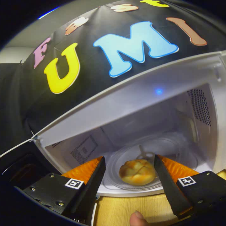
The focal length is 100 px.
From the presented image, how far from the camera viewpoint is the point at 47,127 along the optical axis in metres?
0.120

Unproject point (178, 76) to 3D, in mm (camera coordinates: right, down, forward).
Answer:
(54, -37, 70)

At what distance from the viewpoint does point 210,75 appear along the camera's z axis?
61mm

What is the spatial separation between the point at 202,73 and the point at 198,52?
468mm

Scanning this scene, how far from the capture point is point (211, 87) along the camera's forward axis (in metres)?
0.068

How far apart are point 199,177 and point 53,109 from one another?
0.674 m

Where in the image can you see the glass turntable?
[173, 150]

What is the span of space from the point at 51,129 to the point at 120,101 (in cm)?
10.2

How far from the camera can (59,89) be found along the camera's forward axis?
0.510m

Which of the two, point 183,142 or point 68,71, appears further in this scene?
point 68,71

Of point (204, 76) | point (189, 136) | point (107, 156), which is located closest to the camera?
point (204, 76)

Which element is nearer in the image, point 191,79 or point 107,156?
point 191,79

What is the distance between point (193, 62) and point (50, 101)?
2.212 ft

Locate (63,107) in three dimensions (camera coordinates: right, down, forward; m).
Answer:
(-0.278, -0.035, 0.530)

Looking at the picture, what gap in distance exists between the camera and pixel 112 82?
423 mm

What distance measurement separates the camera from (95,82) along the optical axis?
445 millimetres

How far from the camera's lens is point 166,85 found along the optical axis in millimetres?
75

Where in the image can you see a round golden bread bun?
[137,171]

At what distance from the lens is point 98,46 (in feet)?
1.306
